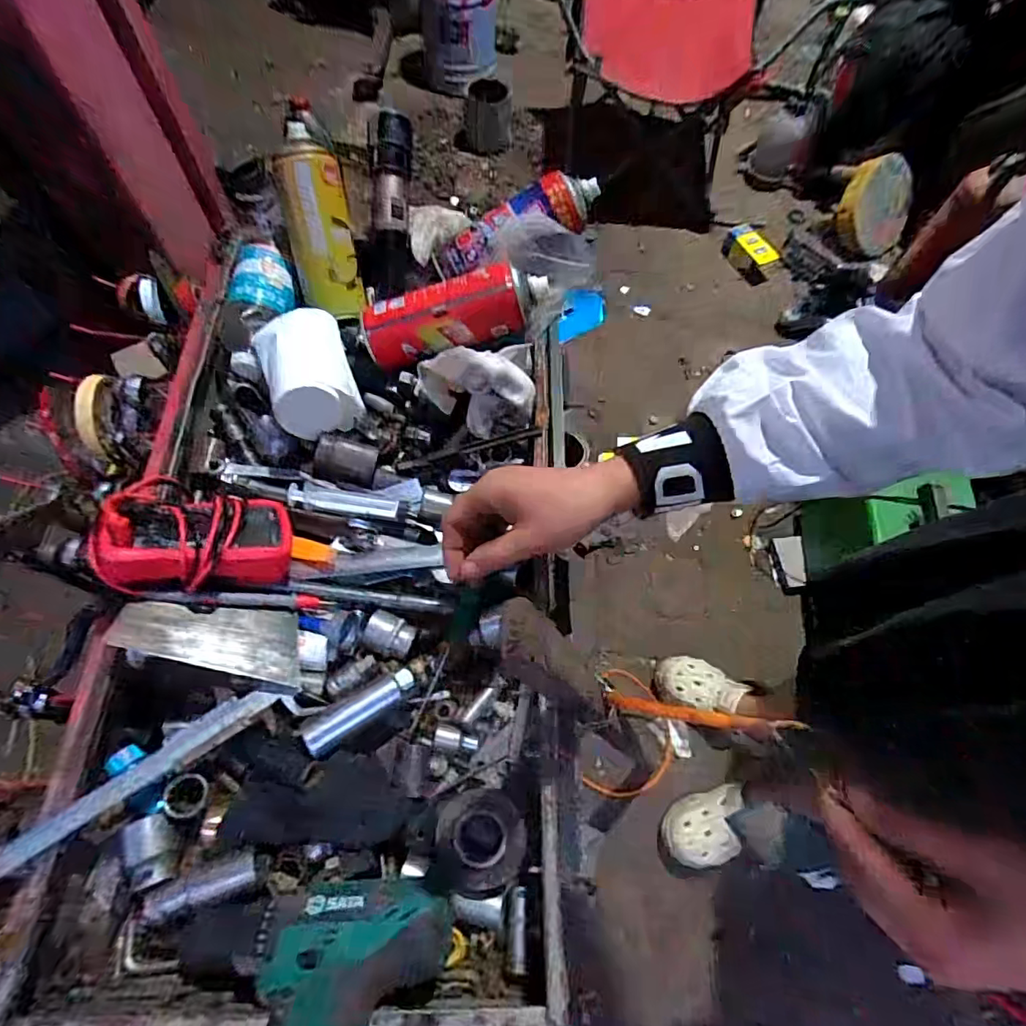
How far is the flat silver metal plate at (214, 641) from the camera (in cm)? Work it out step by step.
Opposite edges: (113, 620), (299, 665)
Real span ≈ 14.9 cm
Span in pixels = √((299 − 113)² + (665 − 620)²) = 191 px
Focal length ≈ 540 px
Distance = focal length × real span ÷ span in pixels = 540 × 14.9 ÷ 191 = 42.1 cm
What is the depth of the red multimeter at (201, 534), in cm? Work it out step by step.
Opposite edges: (87, 537), (293, 532)
Real span ≈ 16.8 cm
Span in pixels = √((293 − 87)² + (537 − 532)²) = 206 px
Distance = focal length × real span ÷ span in pixels = 540 × 16.8 ÷ 206 = 44.0 cm
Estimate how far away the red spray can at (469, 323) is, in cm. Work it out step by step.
Opposite edges: (364, 340), (552, 288)
Real span ≈ 19.5 cm
Span in pixels = √((552 − 364)² + (340 − 288)²) = 195 px
Distance = focal length × real span ÷ span in pixels = 540 × 19.5 ÷ 195 = 54.0 cm
